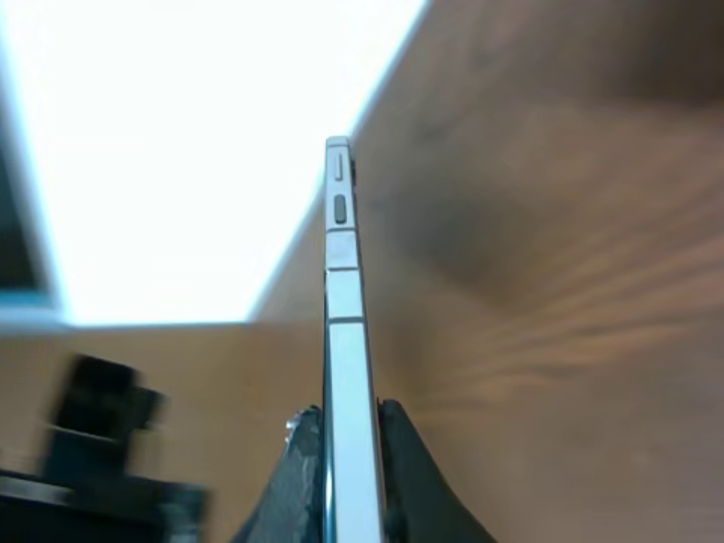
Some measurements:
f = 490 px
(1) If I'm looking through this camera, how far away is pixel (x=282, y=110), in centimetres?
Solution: 52.5 cm
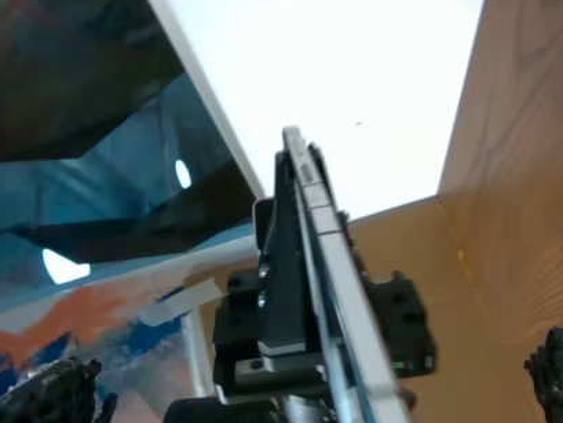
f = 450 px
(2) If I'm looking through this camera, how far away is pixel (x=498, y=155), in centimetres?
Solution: 60.2 cm
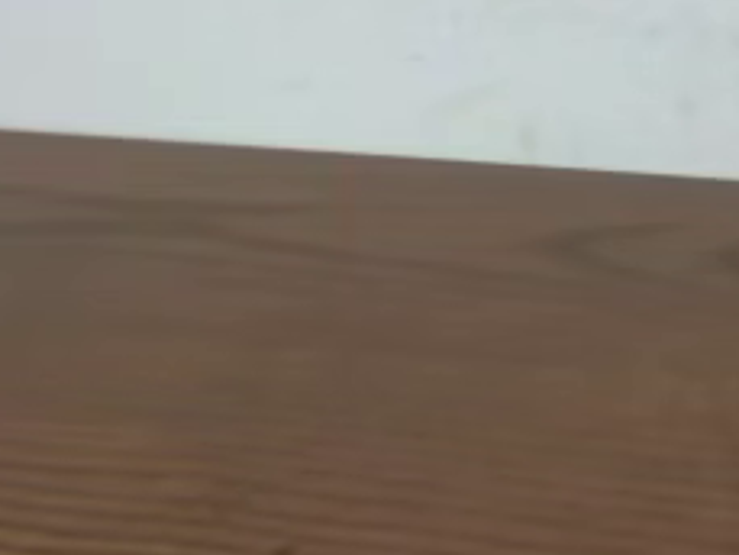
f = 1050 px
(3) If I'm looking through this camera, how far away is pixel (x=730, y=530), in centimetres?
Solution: 33.4 cm
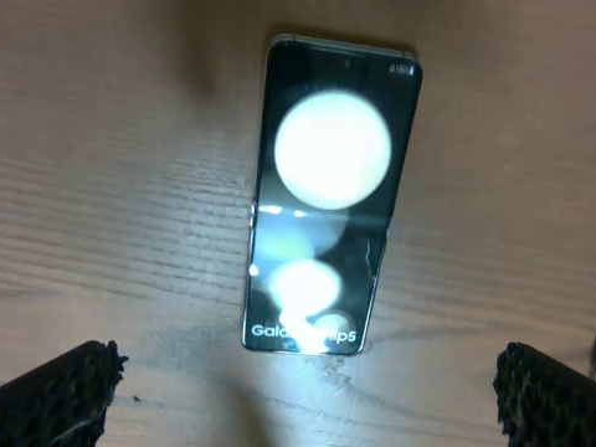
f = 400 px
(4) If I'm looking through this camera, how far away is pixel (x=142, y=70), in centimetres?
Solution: 18.1 cm
